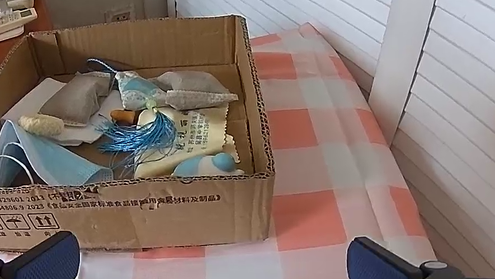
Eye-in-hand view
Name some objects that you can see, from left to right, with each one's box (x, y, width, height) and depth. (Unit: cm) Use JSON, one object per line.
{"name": "gray pouch", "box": [39, 73, 71, 52], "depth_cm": 39.5}
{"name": "blue tassel", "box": [100, 109, 77, 51], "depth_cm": 36.9}
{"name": "gray pouch", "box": [153, 71, 85, 39], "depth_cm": 39.0}
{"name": "light blue toy", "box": [173, 152, 71, 25], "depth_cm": 29.8}

